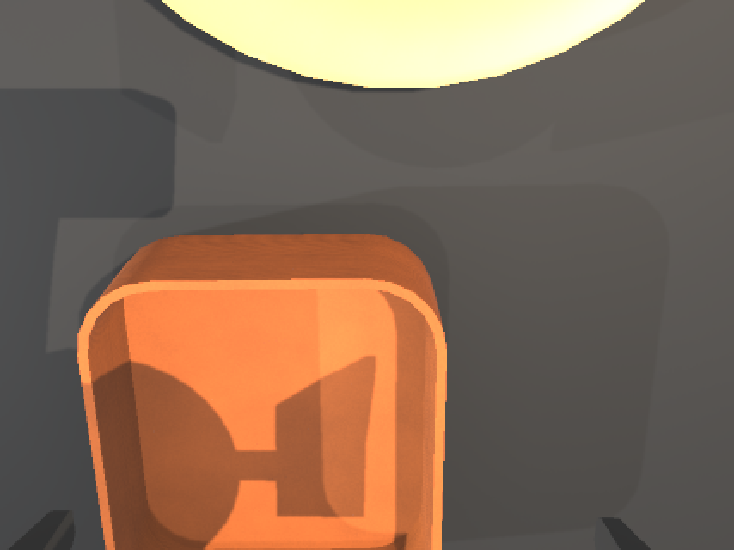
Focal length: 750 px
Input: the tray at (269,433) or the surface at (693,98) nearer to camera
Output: surface at (693,98)
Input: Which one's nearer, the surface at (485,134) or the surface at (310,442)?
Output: surface at (485,134)
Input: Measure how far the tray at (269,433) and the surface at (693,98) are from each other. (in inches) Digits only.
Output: 7.0
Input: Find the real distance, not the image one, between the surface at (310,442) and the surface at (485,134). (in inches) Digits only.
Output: 4.8
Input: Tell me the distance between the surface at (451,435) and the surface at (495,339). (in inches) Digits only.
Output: 1.6
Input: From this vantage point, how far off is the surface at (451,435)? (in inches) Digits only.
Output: 10.7
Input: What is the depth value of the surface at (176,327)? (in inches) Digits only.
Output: 9.9
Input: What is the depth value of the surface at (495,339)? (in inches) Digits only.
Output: 10.1
